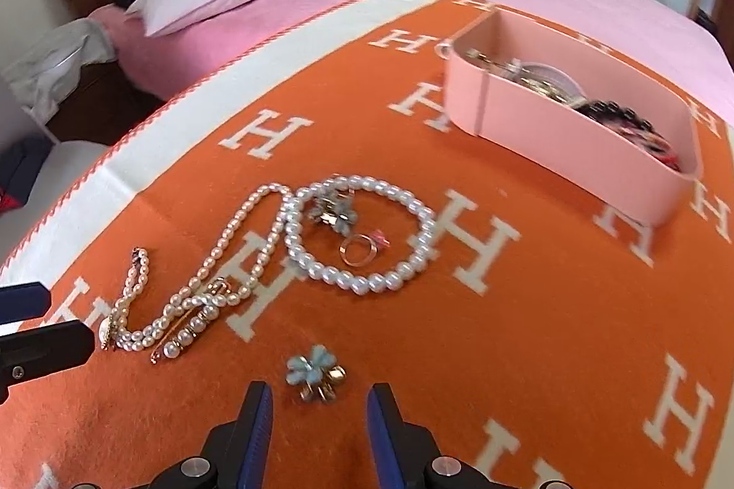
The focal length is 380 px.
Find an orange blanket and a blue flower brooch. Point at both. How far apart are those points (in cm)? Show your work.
Orange blanket: pixel (519, 348), depth ~ 14.9 cm
Blue flower brooch: pixel (316, 366), depth ~ 14.8 cm
Difference across the image ~ 8.8 cm
Depth difference = 14.9 - 14.8 = 0.1 cm
Total distance = sqrt(difference across the image**2 + depth difference**2) = sqrt(8.8**2 + 0.1**2) = 8.8 cm
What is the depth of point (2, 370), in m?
0.093
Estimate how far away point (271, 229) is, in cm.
19.7
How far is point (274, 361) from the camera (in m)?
0.164
